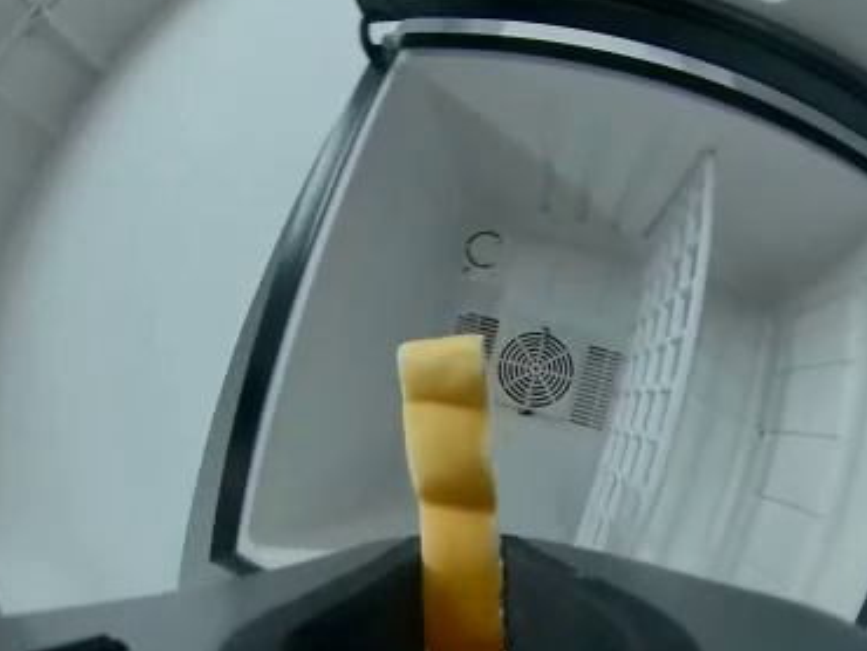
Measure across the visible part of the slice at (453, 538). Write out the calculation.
Real size ≈ 2.3 cm
Opposite edges: (420, 541), (497, 535)
Size in the image = √((497 − 420)² + (541 − 535)²) = 77 px
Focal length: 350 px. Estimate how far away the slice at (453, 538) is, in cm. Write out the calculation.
Depth = focal length × real size / size in the image = 350 × 2.3 / 77 = 10.5 cm
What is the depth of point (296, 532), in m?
0.230
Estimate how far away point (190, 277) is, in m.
0.484
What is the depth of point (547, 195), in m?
0.329
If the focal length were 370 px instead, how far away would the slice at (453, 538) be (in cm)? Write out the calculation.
Depth = focal length × real size / size in the image = 370 × 2.3 / 77 = 11.1 cm
